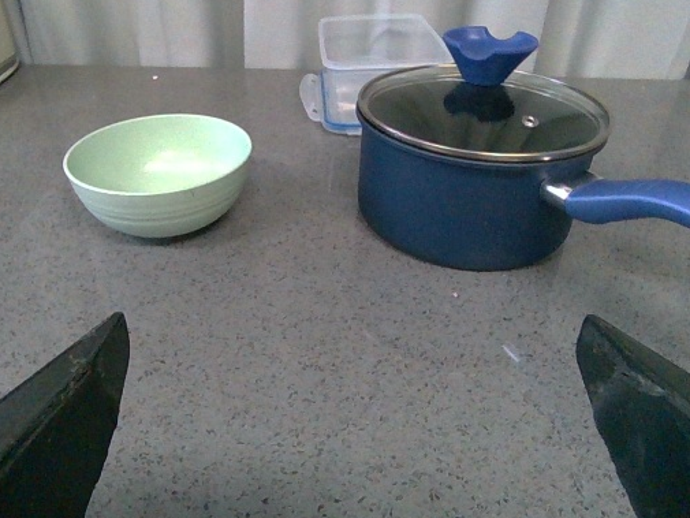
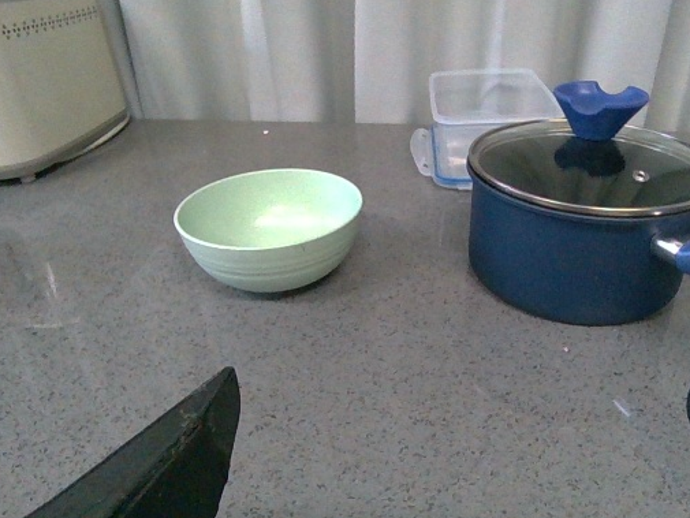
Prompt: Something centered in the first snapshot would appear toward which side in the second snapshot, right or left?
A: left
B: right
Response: B

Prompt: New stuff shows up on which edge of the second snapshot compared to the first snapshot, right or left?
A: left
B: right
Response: A

